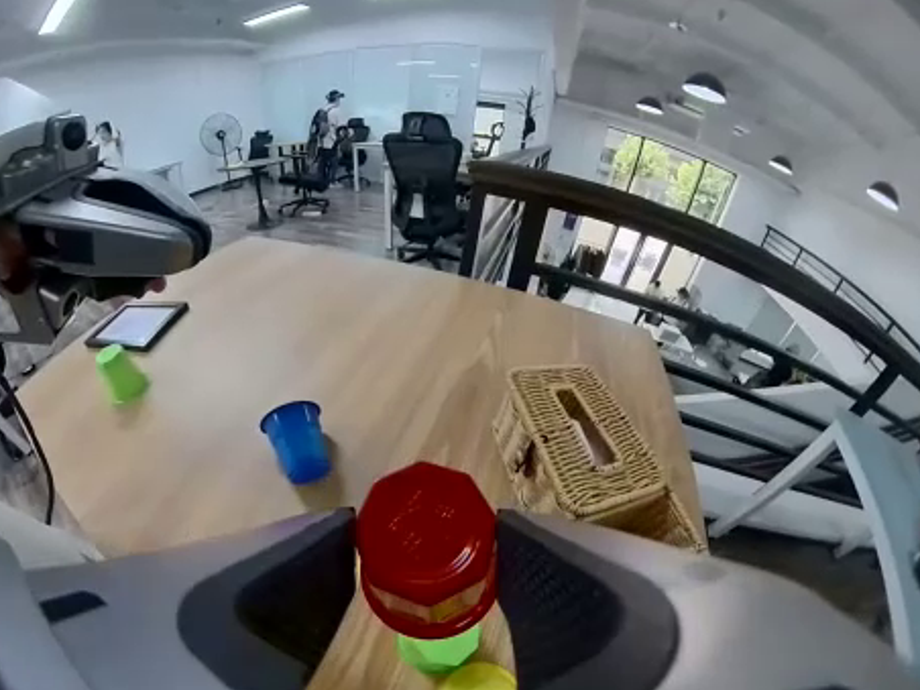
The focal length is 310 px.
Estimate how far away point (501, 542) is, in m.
0.091
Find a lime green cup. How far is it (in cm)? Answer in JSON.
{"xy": [440, 646], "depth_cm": 17.2}
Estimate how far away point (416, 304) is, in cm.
63.9
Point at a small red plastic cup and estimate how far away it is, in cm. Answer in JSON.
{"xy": [424, 538], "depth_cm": 9.5}
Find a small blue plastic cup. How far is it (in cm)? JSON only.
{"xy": [294, 442], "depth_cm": 31.4}
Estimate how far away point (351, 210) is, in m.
3.771
